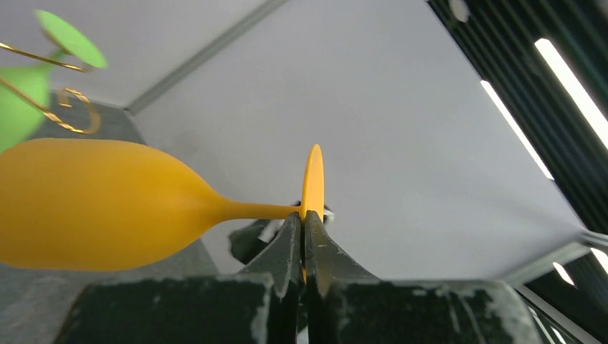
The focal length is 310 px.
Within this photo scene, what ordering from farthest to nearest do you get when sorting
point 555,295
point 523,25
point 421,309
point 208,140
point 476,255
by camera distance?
point 555,295, point 523,25, point 208,140, point 476,255, point 421,309

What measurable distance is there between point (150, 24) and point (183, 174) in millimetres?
797

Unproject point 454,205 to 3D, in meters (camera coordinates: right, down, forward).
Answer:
(0.402, 0.089, 0.853)

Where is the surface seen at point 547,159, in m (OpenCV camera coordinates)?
(1.989, -0.113, 2.556)

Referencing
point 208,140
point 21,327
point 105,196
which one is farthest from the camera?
point 208,140

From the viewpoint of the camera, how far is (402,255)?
2.892 feet

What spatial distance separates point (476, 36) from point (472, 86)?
89.11 inches

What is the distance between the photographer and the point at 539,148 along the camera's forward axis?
2.584 metres

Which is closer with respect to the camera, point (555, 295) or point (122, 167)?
point (122, 167)

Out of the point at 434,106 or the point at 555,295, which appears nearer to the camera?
the point at 434,106

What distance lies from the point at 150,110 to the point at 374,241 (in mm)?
825

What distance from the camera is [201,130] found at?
3.230 feet

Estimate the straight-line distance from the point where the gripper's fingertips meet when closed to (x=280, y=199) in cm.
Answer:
79.8

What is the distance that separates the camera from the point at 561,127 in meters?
2.339

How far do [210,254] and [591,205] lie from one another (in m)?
2.992

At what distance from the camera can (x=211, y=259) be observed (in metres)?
0.950

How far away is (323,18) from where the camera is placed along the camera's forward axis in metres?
0.909

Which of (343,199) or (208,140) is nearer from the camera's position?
(343,199)

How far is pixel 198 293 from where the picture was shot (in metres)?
0.032

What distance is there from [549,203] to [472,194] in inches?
7.54

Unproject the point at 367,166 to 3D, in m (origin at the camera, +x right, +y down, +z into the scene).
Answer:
(0.168, -0.018, 0.893)

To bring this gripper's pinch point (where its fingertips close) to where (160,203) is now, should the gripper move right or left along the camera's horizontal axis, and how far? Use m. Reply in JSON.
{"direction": "left", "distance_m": 0.064}

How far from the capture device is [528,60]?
2255 mm

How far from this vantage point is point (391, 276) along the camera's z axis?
0.889 meters

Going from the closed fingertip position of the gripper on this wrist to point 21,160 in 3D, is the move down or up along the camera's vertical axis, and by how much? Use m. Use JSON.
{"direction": "up", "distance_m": 0.024}

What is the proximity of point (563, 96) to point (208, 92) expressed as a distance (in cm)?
243.7

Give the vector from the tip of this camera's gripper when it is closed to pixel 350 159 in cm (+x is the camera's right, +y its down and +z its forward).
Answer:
(12.2, -5.8, 75.1)
